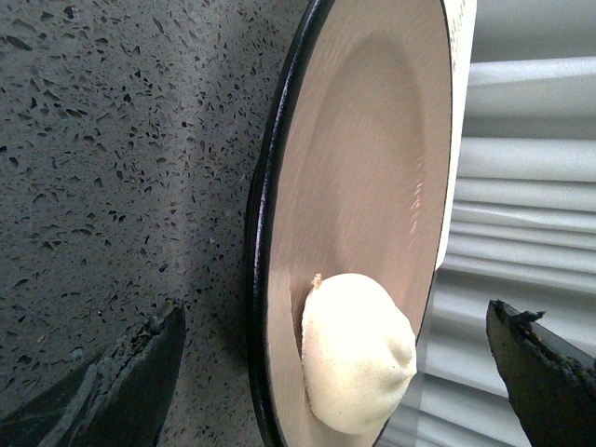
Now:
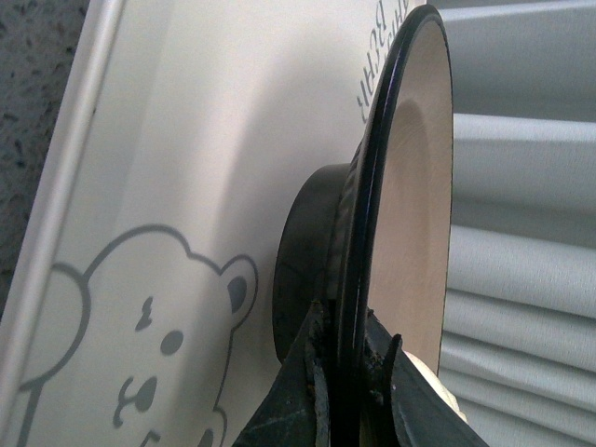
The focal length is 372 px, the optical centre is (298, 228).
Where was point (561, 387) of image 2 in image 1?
[572, 223]
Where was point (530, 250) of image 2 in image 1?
[553, 148]
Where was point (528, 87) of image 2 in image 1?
[552, 32]
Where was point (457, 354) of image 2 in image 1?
[511, 216]
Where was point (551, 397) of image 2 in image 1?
[567, 229]
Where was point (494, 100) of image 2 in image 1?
[527, 44]
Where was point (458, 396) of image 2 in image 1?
[513, 239]
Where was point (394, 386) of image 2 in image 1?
on the gripper
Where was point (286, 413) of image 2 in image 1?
on the gripper
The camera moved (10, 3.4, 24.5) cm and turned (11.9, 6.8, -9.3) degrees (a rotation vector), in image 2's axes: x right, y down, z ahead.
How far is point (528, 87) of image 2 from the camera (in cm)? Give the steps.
In image 1: (552, 32)
Lens distortion: small
With the camera's turn undone = (552, 32) rotated by (-11.9, -6.8, 9.3) degrees = (496, 165)
Shift in y = 165 − 87 = 78 px
Pixels from centre = 165 − 228 = -63 px
Depth = (focal length × move down − pixels from centre × move ahead) / shift = (372 × 3.4 − (-63) × 24.5) / 78 = (1264.8 − (-1543.5)) / 78 = 2808.3 / 78 = 36.0 cm
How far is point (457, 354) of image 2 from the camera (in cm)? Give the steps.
In image 1: (511, 216)
Lens distortion: small
With the camera's turn undone = (511, 216) rotated by (-11.9, -6.8, 9.3) degrees = (453, 322)
Shift in y = 322 − 354 = -32 px
Pixels from centre = 322 − 228 = 94 px
Depth = (focal length × move down − pixels from centre × move ahead) / shift = (372 × 3.4 − 94 × 24.5) / (-32) = (1264.8 − 2303) / (-32) = -1038.2 / (-32) = 32.4 cm
